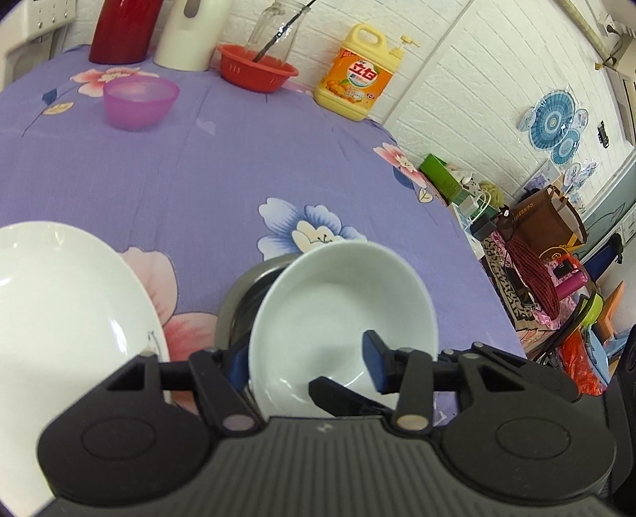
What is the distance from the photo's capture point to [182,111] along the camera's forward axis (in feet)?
1.087

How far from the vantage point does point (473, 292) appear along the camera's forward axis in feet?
1.272

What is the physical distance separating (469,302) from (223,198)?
32.8cm

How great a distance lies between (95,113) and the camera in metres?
0.244

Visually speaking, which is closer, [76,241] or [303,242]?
[76,241]

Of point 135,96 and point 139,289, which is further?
point 135,96

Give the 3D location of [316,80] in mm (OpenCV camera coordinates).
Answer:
(-31, -477, 662)

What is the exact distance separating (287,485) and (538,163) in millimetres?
1486

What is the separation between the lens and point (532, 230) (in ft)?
2.949

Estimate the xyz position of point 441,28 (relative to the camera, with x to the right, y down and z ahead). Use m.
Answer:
(0.310, -0.646, 0.575)

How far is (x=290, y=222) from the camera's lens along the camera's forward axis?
0.958ft

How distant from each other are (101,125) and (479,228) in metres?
0.799

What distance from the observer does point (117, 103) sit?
8.62 inches

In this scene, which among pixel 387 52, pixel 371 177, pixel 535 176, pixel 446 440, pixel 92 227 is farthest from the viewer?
pixel 535 176

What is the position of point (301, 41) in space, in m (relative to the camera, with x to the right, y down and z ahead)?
(-0.064, -0.540, 0.571)

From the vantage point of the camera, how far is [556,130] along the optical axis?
0.907 m

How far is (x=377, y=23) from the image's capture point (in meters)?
0.557

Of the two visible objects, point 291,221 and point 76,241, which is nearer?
point 76,241

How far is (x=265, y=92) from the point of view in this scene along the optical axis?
1.709 feet

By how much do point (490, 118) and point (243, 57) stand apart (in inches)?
32.97

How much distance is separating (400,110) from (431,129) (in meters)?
0.143

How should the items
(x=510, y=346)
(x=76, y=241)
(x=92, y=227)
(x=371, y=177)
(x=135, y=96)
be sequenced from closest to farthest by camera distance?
(x=76, y=241), (x=92, y=227), (x=135, y=96), (x=510, y=346), (x=371, y=177)

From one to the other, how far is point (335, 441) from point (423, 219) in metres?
0.446
